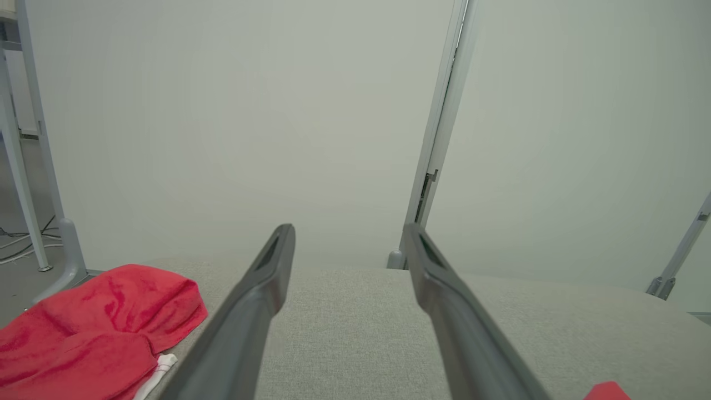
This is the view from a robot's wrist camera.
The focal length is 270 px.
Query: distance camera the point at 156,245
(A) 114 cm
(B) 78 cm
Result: (B)
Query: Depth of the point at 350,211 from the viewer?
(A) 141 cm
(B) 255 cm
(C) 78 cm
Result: (C)
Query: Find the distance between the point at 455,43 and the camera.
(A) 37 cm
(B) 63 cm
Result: (B)
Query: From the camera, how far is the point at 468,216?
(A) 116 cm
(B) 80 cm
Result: (B)
